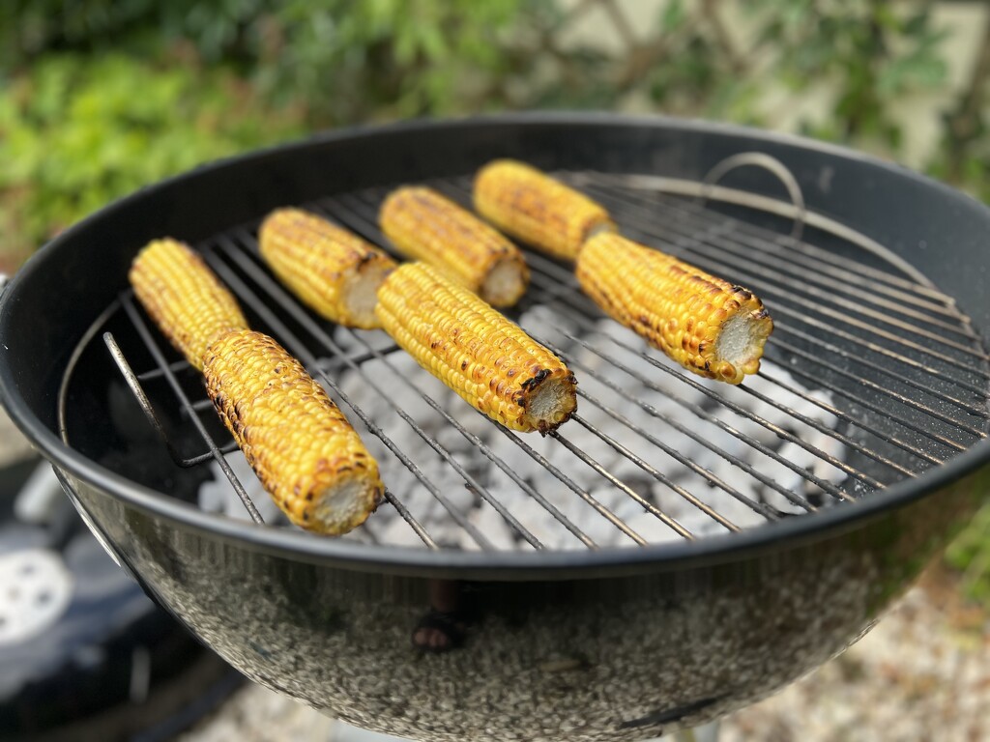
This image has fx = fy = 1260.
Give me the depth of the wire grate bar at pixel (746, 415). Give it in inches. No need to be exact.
The camera sees the wire grate bar at pixel (746, 415) at a depth of 26 inches.
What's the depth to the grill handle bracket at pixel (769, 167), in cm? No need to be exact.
Relative to the camera, the grill handle bracket at pixel (769, 167) sits at a depth of 90 centimetres.
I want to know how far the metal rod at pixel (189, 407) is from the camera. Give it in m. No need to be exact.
The range from the camera to the metal rod at pixel (189, 407) is 0.70 metres.
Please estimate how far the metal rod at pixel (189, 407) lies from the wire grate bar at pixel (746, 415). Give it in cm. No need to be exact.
The wire grate bar at pixel (746, 415) lies at a distance from the metal rod at pixel (189, 407) of about 31 centimetres.
